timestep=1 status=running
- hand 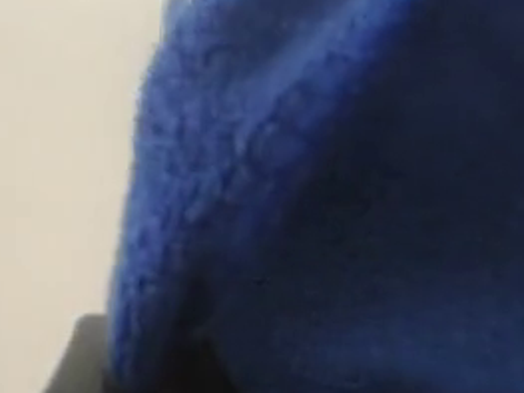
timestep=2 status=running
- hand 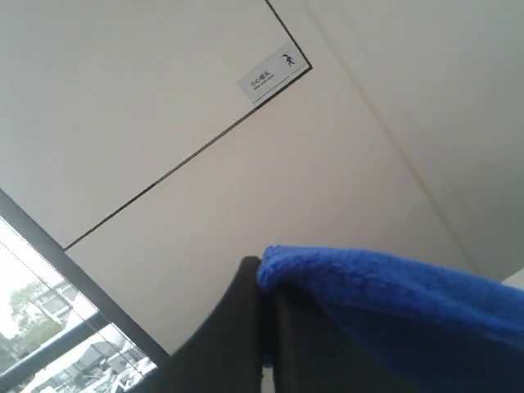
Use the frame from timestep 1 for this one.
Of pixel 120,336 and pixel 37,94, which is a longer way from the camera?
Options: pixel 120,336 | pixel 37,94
pixel 37,94
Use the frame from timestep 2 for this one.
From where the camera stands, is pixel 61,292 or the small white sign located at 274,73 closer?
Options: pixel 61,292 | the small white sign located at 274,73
the small white sign located at 274,73
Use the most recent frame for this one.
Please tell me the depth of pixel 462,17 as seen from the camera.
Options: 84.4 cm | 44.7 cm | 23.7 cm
84.4 cm
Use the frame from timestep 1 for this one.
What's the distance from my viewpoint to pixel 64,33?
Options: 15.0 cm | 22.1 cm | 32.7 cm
32.7 cm
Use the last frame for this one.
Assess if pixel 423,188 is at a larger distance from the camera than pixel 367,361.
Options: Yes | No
Yes
